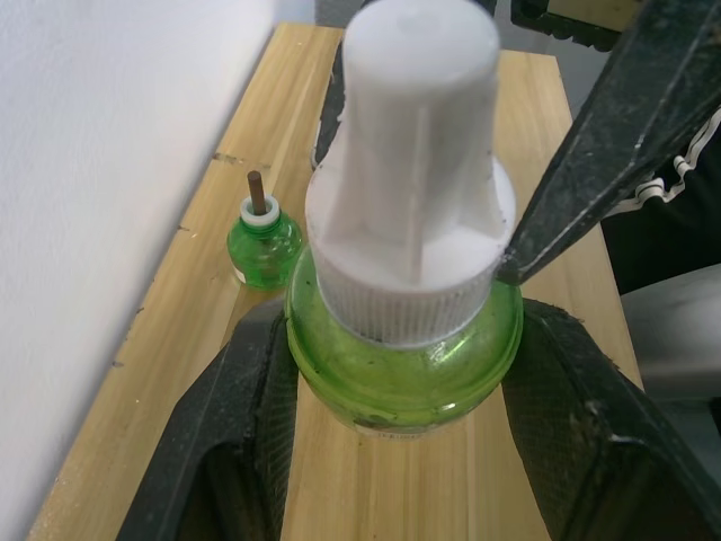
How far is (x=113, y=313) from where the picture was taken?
0.773 ft

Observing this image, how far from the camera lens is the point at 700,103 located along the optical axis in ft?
0.20

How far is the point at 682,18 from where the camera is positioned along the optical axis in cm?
6.5

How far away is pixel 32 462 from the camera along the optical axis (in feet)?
0.63

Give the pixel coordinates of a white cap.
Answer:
[416, 147]

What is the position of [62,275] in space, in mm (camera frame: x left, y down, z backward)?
(133, 3, -196)

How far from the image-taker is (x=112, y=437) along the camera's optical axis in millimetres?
207

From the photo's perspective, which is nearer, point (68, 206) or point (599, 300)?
point (68, 206)

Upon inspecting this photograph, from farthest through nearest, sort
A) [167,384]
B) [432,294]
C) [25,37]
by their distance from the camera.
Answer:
[167,384], [25,37], [432,294]

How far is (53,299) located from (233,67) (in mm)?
245

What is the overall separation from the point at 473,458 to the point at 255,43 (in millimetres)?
381

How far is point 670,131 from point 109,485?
23.6 cm

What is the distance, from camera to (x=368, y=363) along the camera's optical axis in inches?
2.70

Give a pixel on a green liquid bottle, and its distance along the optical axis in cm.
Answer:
[404, 338], 6.4 cm

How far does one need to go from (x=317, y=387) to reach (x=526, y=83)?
1.370 ft

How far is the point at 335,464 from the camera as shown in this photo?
0.674 ft

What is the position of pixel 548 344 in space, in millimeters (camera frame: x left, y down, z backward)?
(-29, 12, -69)

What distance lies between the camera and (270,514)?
6.5 cm

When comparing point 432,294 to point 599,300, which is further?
point 599,300
